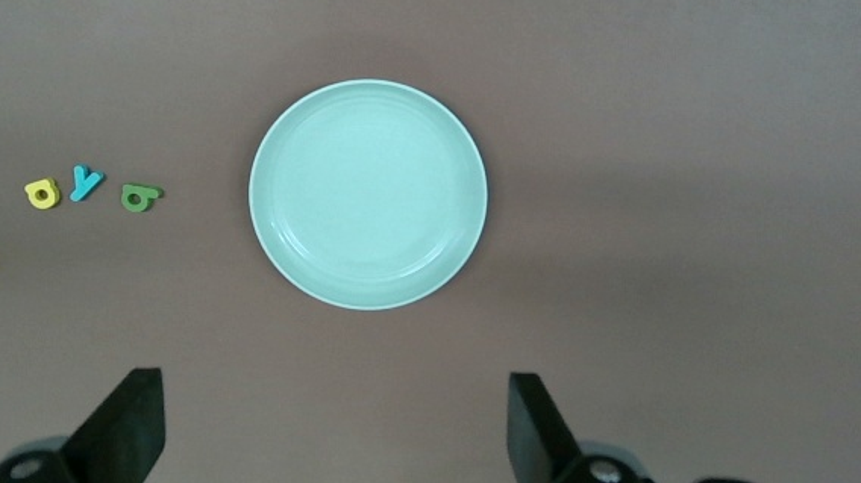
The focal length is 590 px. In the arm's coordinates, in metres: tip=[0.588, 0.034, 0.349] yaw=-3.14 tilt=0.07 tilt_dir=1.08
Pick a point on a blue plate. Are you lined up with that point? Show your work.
Blue plate: pixel (367, 191)
Where the gripper would land: (377, 168)
Gap right in the image ≈ -0.009 m
Gap up in the image ≈ -0.021 m
Image right, in the arm's axes = (cos(yaw), sin(yaw)) = (cos(-3.14), sin(-3.14)) = (-1.000, -0.002)
Image up, in the arm's axes = (-sin(yaw), cos(yaw)) = (0.002, -1.000)
Move = gap right × image right + gap up × image up = -0.009 × (-1.000, -0.002) + (-0.021) × (0.002, -1.000) = (0.009, 0.021) m
Goal = tip + move = (0.588, 0.034) + (0.009, 0.021) = (0.597, 0.055) m
Length of the move = √(0.009² + 0.021²) = 0.023 m
Lined up (within 0.02 m)? 0.023 ≥ 0.02, so no
